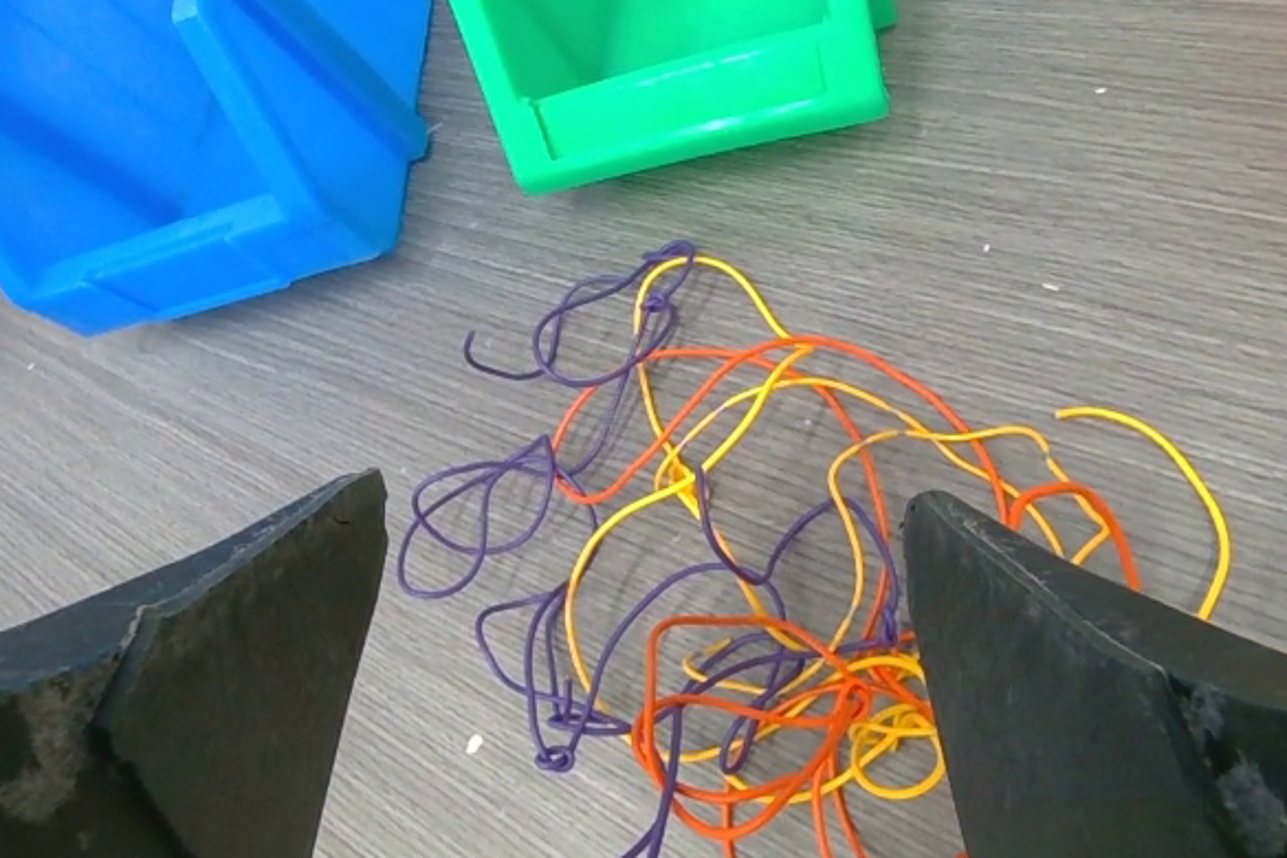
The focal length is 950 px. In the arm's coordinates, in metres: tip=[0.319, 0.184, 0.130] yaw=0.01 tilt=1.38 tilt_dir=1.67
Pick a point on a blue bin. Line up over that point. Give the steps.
Blue bin: pixel (163, 91)
Where the gripper would land: (826, 650)
Gap right in the picture: about -0.279 m
Gap up in the picture: about 0.267 m
Picture right, in the arm's axes = (cos(yaw), sin(yaw)) = (cos(0.01), sin(0.01)) = (1.000, 0.010)
Picture up, in the arm's axes = (-sin(yaw), cos(yaw)) = (-0.010, 1.000)
Move = gap right * picture right + gap up * picture up = -0.279 * (1.000, 0.010) + 0.267 * (-0.010, 1.000) = (-0.282, 0.264) m
Goal = tip + move = (0.319, 0.184) + (-0.282, 0.264) = (0.037, 0.448) m
Length of the move = sqrt((-0.282)^2 + 0.264^2) = 0.386 m
Already lined up (within 0.02 m)? 0.386 >= 0.02, so no
